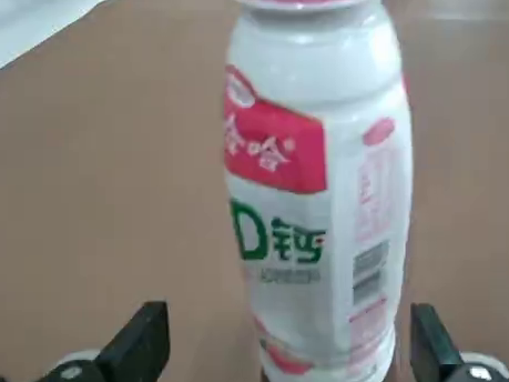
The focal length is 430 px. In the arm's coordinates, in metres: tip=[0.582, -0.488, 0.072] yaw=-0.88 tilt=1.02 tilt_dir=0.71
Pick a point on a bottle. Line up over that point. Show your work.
Bottle: at (318, 122)
Where the gripper would land: (291, 310)
Offset right in the image ≈ 0.013 m
Offset up in the image ≈ -0.002 m
Image right, in the arm's axes = (cos(yaw), sin(yaw)) = (cos(-0.88), sin(-0.88)) = (0.637, -0.771)
Image up, in the arm's axes = (-sin(yaw), cos(yaw)) = (0.771, 0.637)
Move = offset right × image right + offset up × image up = 0.013 × (0.637, -0.771) + (-0.002) × (0.771, 0.637) = (0.007, -0.011) m
New position = tip + move = (0.582, -0.488) + (0.007, -0.011) = (0.589, -0.499) m
Length of the move = √(0.007² + (-0.011)²) = 0.013 m
Lined up already (within 0.02 m)? 0.013 < 0.02, so yes
